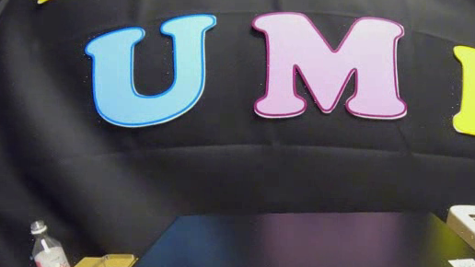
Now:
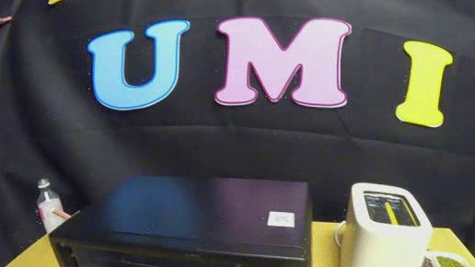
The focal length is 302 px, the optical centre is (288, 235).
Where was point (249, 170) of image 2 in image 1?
[300, 197]
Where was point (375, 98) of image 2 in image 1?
[430, 107]
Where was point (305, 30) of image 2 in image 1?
[355, 30]
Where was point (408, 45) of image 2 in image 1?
[457, 50]
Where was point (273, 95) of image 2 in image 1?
[326, 105]
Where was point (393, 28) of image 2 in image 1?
[439, 31]
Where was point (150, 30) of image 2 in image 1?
[166, 27]
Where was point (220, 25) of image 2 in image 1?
[255, 20]
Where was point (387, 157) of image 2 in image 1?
[445, 173]
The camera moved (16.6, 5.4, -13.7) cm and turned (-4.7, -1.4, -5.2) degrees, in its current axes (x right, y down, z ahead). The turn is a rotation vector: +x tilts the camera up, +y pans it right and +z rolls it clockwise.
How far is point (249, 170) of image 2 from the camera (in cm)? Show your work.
In image 1: (300, 197)
Lens distortion: too large to triangulate
Depth: about 81.7 cm
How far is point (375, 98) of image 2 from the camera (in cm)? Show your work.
In image 1: (430, 107)
Lens distortion: too large to triangulate
Depth: about 72.0 cm
